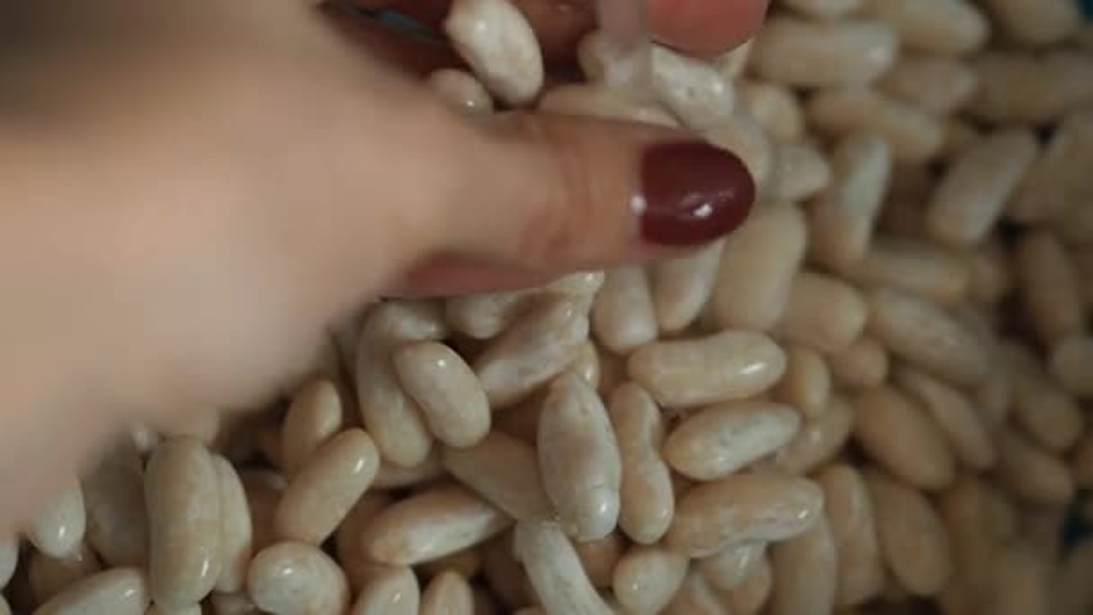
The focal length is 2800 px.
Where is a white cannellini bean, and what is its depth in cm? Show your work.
Pixel: (579, 459)
Opposite edges: (567, 373), (592, 538)
Span in pixels = √((592 - 567)² + (538 - 373)²) = 167 px
Real span ≈ 1.8 cm
Distance from the camera = focal length · real span / span in pixels = 2800 · 1.8 / 167 = 30.2 cm
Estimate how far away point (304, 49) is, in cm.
28.8
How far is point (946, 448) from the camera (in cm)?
32.7
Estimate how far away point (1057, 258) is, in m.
0.336
